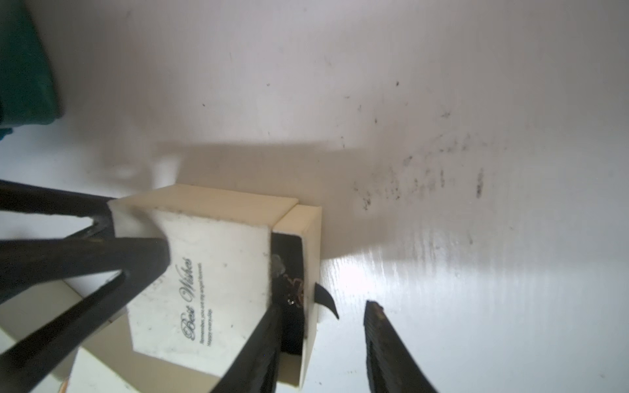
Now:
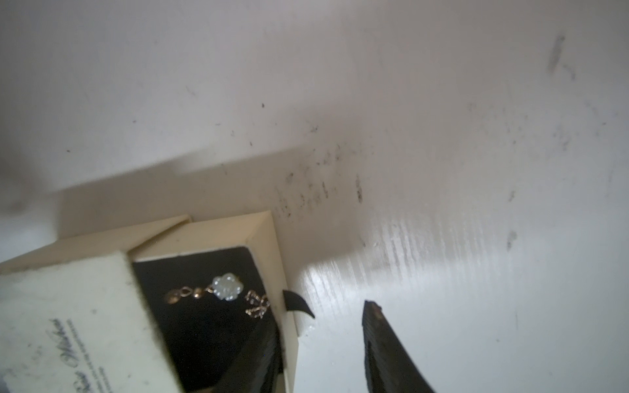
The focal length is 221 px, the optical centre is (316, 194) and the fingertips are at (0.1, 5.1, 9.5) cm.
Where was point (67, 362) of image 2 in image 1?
[183, 295]
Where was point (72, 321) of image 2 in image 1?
[202, 265]
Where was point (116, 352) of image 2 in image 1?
[229, 303]
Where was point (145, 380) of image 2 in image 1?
[244, 334]
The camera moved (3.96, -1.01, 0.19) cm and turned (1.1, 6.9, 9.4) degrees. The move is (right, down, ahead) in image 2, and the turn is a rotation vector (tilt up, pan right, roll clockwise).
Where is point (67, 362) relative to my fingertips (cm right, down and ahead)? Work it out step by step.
Same point in image 1: (183, 295)
Lens distortion: small
Without the rotation = (183, 295) rotated by (-1.1, -6.9, -9.4) degrees = (163, 333)
Disparity in x = 163 - 67 = 96 px
Pixels from centre = 163 - 316 = -153 px
Depth = (focal length × move right - pixels from centre × move ahead) / disparity = (221 × 3.96 - (-153) × 0.19) / 96 = (875.16 - (-29.07)) / 96 = 904.23 / 96 = 9.4 cm
Right of the camera ≈ -10.7 cm
Down from the camera ≈ 6.7 cm
Offset = (right, down, depth) - fingertips = (-10.7, 6.7, 9.4) - (0.1, 5.1, 9.5) = (-10.8, 1.6, -0.1) cm
If I closed now, would that point be between the fingertips? no
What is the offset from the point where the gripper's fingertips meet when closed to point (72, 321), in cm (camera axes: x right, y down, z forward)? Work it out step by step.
Same point in image 1: (202, 265)
Lens distortion: small
Without the rotation = (202, 265) rotated by (-1.1, -6.9, -9.4) degrees = (180, 296)
Disparity in x = 180 - 72 = 108 px
Pixels from centre = 180 - 316 = -136 px
Depth = (focal length × move right - pixels from centre × move ahead) / disparity = (221 × 3.96 - (-136) × 0.19) / 108 = (875.16 - (-25.84)) / 108 = 901 / 108 = 8.3 cm
Right of the camera ≈ -9.2 cm
Down from the camera ≈ 4.5 cm
Offset = (right, down, depth) - fingertips = (-9.2, 4.5, 8.3) - (0.1, 5.1, 9.5) = (-9.3, -0.6, -1.2) cm
If I closed now, would that point be between the fingertips? no
